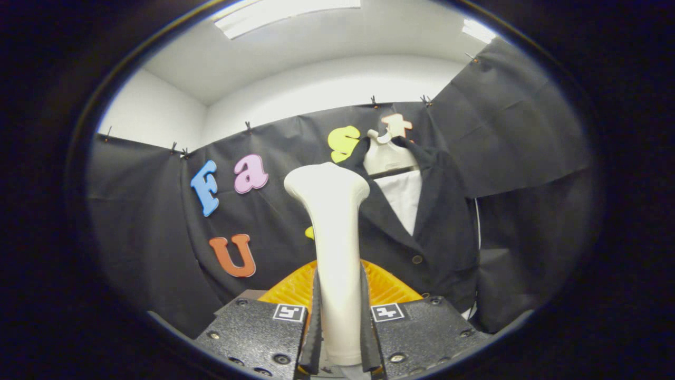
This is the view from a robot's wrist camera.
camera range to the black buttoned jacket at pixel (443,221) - 33.3 centimetres.
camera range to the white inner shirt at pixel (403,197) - 36.1 centimetres.
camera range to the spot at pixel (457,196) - 34.6 centimetres.
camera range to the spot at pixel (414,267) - 30.5 centimetres.
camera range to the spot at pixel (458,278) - 29.1 centimetres.
